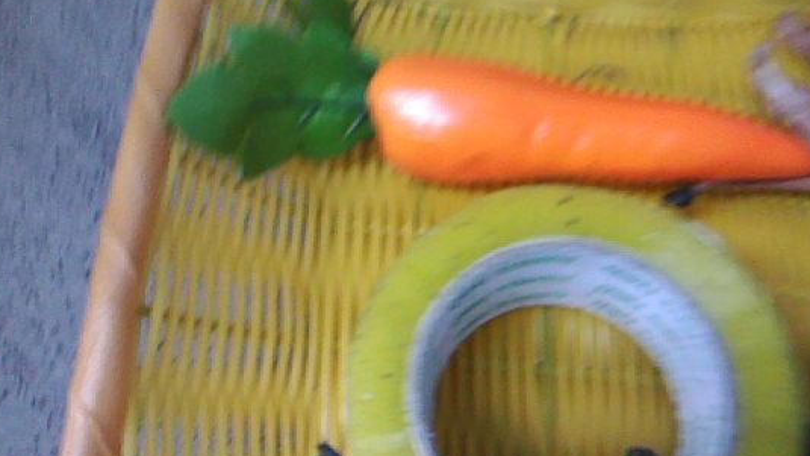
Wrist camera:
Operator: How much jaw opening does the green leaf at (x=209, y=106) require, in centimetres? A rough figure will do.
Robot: 2 centimetres
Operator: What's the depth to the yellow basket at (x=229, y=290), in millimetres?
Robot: 219 millimetres
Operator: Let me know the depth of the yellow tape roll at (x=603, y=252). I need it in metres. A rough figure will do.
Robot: 0.20 metres
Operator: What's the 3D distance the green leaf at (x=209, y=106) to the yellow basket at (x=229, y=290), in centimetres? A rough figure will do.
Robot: 5 centimetres
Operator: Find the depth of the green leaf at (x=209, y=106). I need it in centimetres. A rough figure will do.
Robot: 21 centimetres
